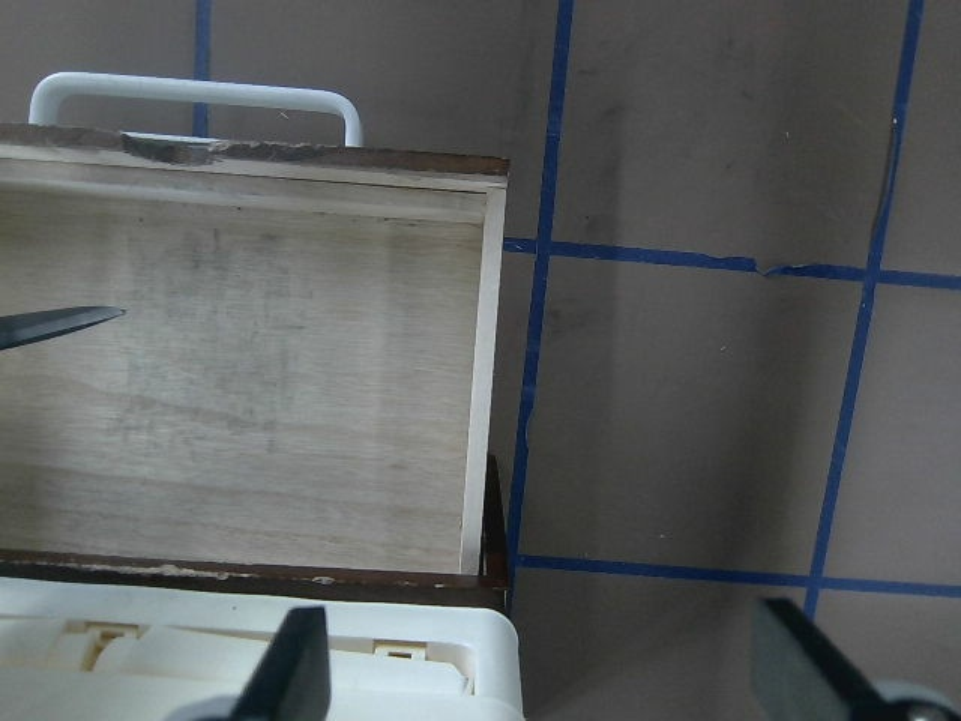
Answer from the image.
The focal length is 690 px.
### Compute the distance along the gripper's forward axis from the finger tips to the scissors at (21, 329).
[A] 7.7cm
[B] 12.9cm
[B] 12.9cm

### What direction, left or right, puts the gripper in line with the white bar handle?
[A] left
[B] right
[A] left

### The scissors at (21, 329) on the left side of the tool?
[A] Yes
[B] No
[A] Yes

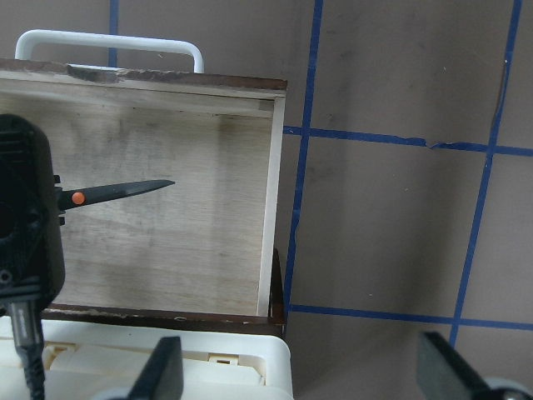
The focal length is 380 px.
### Compute the distance along the gripper's forward axis from the finger tips to the white bar handle.
[A] 9.6cm
[B] 28.7cm
[C] 19.9cm
[D] 13.9cm
[C] 19.9cm

### What direction, left or right, puts the gripper in line with the white bar handle?
[A] left
[B] right
[A] left

